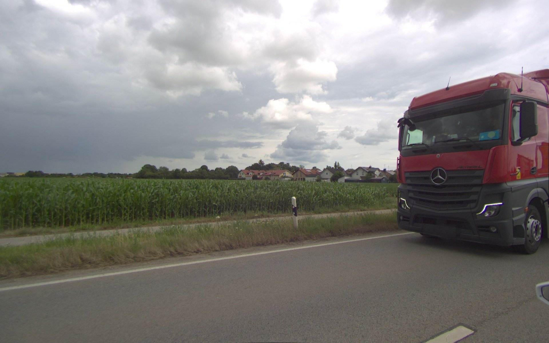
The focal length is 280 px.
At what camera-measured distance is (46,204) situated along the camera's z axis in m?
10.1

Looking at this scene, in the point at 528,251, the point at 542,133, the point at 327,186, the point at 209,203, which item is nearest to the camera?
the point at 528,251

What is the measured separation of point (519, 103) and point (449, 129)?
7.38 ft

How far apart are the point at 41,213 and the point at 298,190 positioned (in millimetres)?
11891

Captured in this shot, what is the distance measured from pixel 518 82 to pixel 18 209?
15518mm

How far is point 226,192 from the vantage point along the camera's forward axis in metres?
13.9

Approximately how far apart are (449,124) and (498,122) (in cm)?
209

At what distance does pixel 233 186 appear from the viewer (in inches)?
581

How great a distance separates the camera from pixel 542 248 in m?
6.07

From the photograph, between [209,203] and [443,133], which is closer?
[443,133]

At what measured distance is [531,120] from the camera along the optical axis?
570cm

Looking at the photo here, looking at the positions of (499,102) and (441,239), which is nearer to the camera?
(499,102)

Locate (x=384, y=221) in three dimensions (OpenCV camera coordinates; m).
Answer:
(3.40, 1.46, 8.85)

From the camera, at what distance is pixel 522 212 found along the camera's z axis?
573 centimetres

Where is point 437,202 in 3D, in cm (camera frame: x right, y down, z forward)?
(389, 67, 681)

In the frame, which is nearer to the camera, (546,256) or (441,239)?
(546,256)

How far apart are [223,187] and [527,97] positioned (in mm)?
11754

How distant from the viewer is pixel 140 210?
461 inches

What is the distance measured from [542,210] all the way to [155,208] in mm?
12932

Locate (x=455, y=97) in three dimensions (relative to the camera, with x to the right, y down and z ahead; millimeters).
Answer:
(4272, -1756, 6706)

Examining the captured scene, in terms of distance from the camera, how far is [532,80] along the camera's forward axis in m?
6.53

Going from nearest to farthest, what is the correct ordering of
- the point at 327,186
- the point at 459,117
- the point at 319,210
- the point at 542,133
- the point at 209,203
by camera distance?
the point at 542,133 → the point at 459,117 → the point at 209,203 → the point at 319,210 → the point at 327,186

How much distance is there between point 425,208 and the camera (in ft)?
23.0
